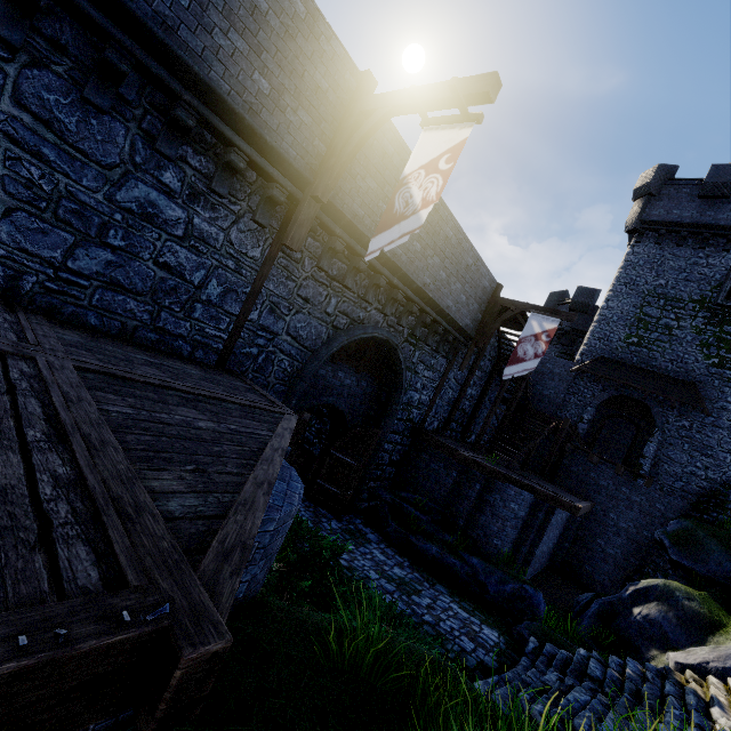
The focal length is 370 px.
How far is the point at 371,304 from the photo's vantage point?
1080 centimetres

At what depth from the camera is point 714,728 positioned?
19.9ft

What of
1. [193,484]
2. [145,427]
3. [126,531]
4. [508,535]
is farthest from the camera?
[508,535]

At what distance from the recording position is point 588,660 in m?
8.44

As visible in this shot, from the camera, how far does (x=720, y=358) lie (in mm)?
18484

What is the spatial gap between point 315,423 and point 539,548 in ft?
35.3

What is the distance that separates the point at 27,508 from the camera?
1910 millimetres

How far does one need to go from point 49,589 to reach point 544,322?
14.8 meters

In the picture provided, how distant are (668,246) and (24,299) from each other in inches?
1105

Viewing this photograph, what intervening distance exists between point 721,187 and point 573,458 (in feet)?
54.5

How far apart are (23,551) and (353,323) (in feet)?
31.0

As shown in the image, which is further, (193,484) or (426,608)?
(426,608)

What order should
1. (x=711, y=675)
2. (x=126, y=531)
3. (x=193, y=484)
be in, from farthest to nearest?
(x=711, y=675) > (x=193, y=484) > (x=126, y=531)

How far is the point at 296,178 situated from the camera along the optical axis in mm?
7504

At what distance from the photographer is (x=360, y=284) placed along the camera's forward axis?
10.5 metres

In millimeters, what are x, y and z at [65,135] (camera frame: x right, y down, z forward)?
(-4319, -3316, 5266)

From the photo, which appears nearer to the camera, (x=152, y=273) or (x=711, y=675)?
(x=152, y=273)

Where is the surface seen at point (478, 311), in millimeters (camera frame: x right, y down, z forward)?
(4622, -2229, 15016)

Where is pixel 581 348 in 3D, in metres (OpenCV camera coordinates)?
(13.25, -1.01, 22.38)

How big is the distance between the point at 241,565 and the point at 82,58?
7031mm

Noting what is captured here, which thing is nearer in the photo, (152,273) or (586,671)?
(152,273)

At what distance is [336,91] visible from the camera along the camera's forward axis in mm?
7434

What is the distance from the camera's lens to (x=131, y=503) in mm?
2299
